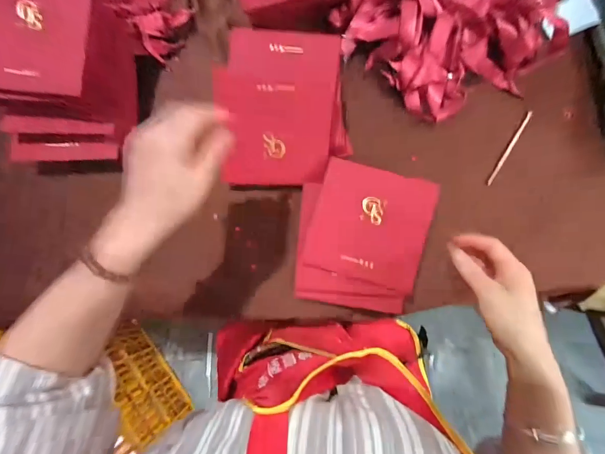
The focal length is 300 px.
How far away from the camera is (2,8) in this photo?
348mm

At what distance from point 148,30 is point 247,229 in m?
0.318

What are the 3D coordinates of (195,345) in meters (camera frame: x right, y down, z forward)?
(-0.340, 0.376, 0.966)

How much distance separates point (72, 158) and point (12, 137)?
0.084m

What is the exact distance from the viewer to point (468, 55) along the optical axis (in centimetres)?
40.8

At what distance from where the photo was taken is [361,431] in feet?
0.703

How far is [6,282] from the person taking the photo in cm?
46.2

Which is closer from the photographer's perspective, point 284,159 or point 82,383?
point 82,383

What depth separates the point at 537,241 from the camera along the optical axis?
2.068 ft

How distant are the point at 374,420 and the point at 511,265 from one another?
0.199 meters

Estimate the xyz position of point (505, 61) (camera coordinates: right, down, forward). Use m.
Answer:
(0.280, -0.229, 0.420)

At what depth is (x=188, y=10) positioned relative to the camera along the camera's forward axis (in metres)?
0.463

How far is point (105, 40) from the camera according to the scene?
15.20 inches

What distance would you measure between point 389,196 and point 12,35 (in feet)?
1.625

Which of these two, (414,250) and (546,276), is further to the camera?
(546,276)

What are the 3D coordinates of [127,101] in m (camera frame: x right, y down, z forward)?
(-0.249, -0.178, 0.431)

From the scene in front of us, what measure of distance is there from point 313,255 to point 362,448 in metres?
0.230

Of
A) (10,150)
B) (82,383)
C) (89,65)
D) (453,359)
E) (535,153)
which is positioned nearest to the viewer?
(82,383)

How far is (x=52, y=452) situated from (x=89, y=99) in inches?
14.06

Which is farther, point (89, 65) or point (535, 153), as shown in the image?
point (535, 153)

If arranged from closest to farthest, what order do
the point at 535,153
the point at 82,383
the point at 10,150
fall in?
the point at 82,383
the point at 10,150
the point at 535,153

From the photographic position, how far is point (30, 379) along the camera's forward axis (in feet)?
0.765

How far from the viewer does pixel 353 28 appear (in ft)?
1.406
